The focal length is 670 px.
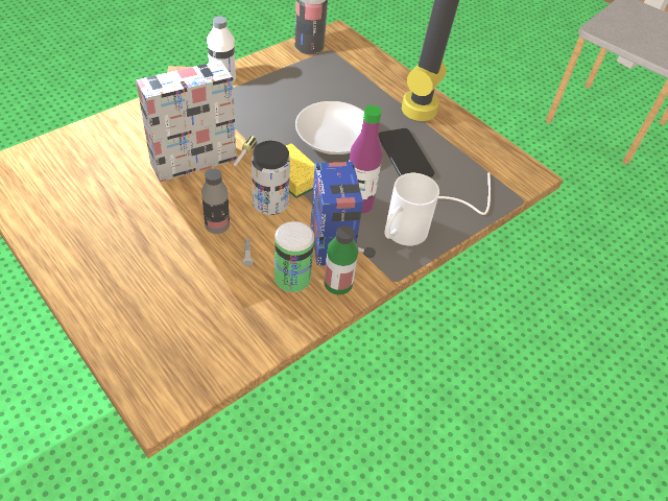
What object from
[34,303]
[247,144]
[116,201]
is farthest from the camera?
[34,303]

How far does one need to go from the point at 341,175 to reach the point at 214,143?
0.323m

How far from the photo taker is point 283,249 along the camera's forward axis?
1.105 meters

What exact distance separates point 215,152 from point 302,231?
1.123 feet

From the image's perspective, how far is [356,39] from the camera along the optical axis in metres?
1.730

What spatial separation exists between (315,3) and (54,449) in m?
1.408

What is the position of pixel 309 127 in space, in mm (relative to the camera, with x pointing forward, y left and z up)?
(1471, 54, 270)

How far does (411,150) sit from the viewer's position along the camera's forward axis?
4.759 feet

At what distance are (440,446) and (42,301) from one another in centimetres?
137.0

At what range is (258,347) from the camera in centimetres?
111.3

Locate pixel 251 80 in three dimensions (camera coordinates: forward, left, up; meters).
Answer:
(1.581, 0.197, 0.402)

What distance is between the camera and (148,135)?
128.0 centimetres

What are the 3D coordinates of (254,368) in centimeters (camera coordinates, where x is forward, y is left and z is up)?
(108.6, 13.0, -19.3)

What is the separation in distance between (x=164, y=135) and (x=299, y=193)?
28.2cm

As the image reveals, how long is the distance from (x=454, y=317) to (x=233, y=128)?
1238mm

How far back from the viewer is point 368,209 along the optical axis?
132.9cm

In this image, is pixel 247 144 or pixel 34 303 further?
pixel 34 303

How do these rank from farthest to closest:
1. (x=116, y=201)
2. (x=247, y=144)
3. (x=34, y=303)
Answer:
(x=34, y=303) → (x=247, y=144) → (x=116, y=201)

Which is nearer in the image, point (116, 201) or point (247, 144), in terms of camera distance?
point (116, 201)

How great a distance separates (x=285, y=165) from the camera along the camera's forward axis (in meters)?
1.227

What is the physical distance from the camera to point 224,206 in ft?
4.007

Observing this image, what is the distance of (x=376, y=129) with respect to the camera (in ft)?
3.905
